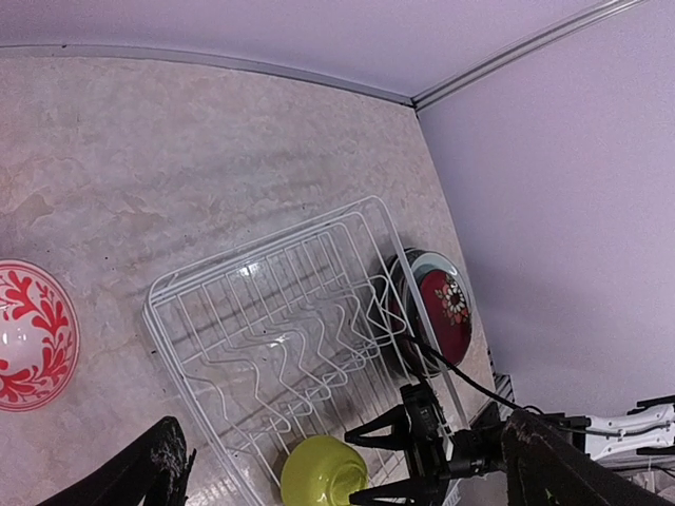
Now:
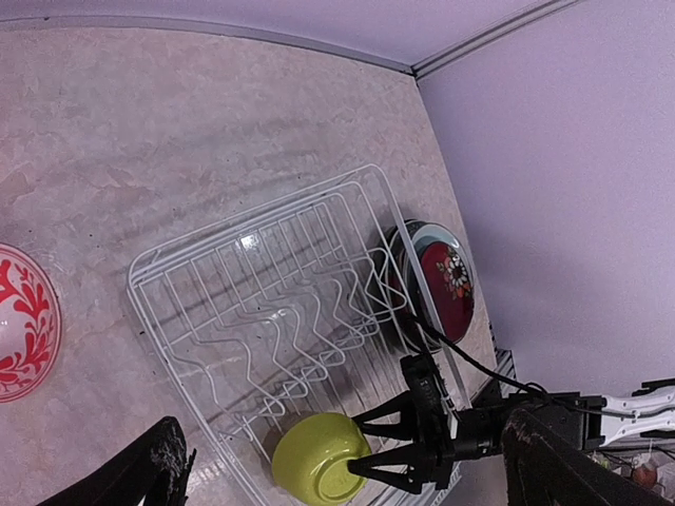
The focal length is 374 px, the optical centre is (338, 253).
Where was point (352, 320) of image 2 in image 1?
[354, 345]
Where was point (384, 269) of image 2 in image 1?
[384, 295]
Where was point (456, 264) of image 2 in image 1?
[454, 290]
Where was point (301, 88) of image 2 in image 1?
[305, 120]
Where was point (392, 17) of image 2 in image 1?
[393, 51]
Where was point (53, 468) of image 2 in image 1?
[63, 478]
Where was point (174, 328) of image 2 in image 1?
[185, 348]
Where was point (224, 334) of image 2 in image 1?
[231, 356]
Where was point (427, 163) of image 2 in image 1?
[426, 193]
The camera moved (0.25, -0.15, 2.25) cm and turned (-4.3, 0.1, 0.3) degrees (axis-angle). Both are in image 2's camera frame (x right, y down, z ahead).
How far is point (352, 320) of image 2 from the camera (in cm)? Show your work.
In image 1: (354, 345)
Lens distortion: small
With the camera's turn undone = (354, 345) rotated by (4.3, -0.1, -0.3) degrees = (354, 316)
Parallax in y = 316 − 320 = -4 px, too small to triangulate
Estimated depth ≈ 50.7 cm
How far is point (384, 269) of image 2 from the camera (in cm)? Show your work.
In image 1: (384, 295)
Lens distortion: small
With the camera's turn undone = (384, 295) rotated by (4.3, -0.1, -0.3) degrees = (383, 267)
Parallax in y = 267 − 269 = -2 px, too small to triangulate
Estimated depth ≈ 53.3 cm
